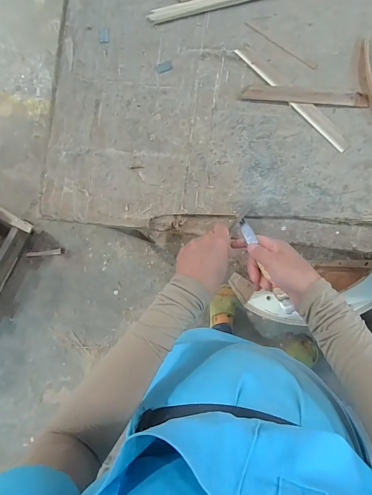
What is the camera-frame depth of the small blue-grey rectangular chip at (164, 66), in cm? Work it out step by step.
Edges: (156, 70), (172, 64)
Physical size across the line of sight ≈ 2.8 cm
Size in pixels = sqrt((172 - 156)^2 + (70 - 64)^2) = 17 px
Focal length ≈ 290 px
Depth = focal length * physical size / size in pixels = 290 * 2.8 / 17 = 47.8 cm
